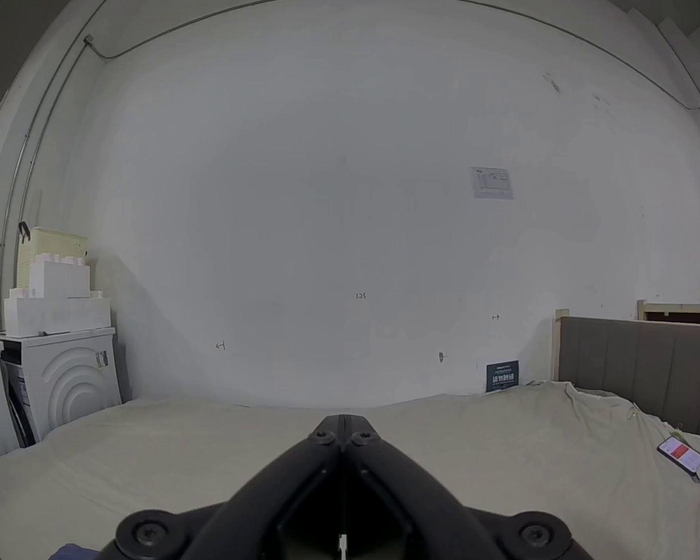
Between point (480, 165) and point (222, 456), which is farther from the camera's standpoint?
point (480, 165)

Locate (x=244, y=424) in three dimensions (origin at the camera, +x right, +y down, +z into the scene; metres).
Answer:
(-0.380, 0.520, 0.881)

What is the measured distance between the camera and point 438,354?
1152 mm

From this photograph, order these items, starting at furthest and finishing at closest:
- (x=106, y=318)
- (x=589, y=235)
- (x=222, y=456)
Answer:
(x=589, y=235)
(x=106, y=318)
(x=222, y=456)

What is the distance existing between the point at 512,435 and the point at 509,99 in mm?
1686

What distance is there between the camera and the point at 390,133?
124.2 cm

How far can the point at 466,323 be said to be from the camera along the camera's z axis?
1.16m

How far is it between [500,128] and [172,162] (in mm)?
1777

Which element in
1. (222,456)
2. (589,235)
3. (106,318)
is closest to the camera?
(222,456)

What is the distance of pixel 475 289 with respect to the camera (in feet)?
3.86

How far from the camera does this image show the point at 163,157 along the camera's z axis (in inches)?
49.53

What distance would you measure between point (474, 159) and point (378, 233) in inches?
24.83

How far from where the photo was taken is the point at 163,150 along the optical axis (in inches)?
49.72

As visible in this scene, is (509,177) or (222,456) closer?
(222,456)

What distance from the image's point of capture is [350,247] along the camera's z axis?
47.12 inches

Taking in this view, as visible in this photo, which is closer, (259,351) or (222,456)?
(222,456)

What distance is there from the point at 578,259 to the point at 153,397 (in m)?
2.26

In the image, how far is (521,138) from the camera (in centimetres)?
123.5

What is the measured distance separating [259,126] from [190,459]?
144.8cm

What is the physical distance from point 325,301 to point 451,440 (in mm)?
729

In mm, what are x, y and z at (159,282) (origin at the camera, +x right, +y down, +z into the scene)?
(-949, 4, 1197)

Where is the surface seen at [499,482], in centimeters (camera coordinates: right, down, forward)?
(34.2, 45.2, 46.5)

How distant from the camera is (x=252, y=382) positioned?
114.9cm
